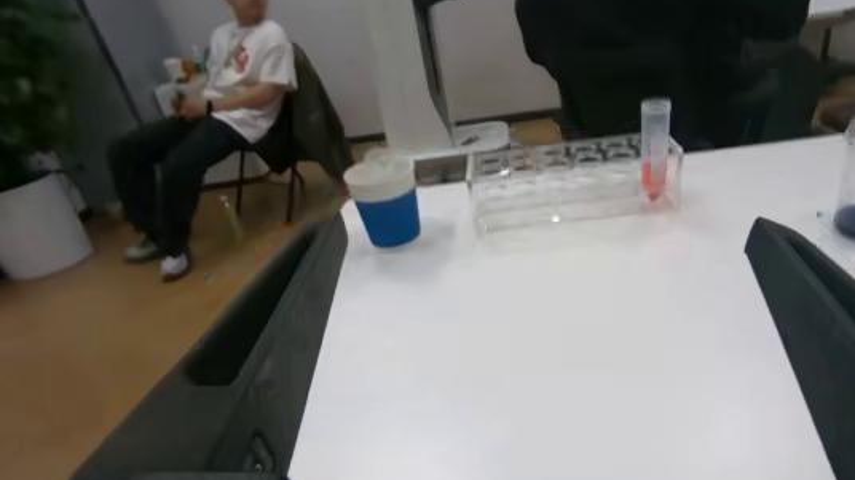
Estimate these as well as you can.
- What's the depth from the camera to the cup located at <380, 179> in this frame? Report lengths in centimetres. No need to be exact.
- Depth: 59 centimetres.
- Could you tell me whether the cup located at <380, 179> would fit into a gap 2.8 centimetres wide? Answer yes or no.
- no
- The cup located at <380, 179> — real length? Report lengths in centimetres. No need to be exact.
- About 10 centimetres.
